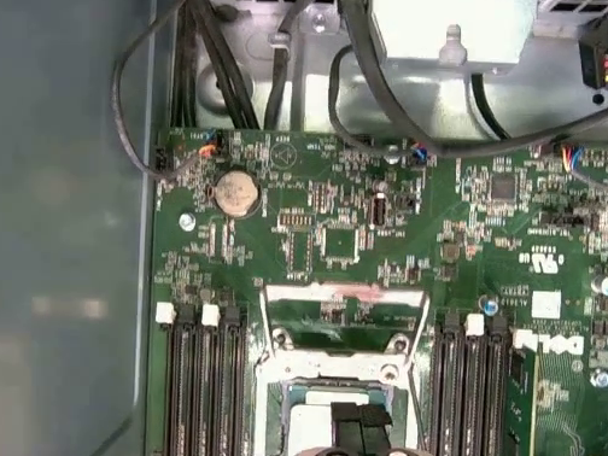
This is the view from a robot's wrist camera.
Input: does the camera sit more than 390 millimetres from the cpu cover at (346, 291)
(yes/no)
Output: no
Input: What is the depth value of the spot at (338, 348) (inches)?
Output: 8.7 inches
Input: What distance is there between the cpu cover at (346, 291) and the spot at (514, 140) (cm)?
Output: 10.1 centimetres
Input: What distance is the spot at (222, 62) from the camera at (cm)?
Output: 23.1 centimetres
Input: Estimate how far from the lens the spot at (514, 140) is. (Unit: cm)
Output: 20.8 centimetres
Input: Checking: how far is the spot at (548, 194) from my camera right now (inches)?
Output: 8.5 inches
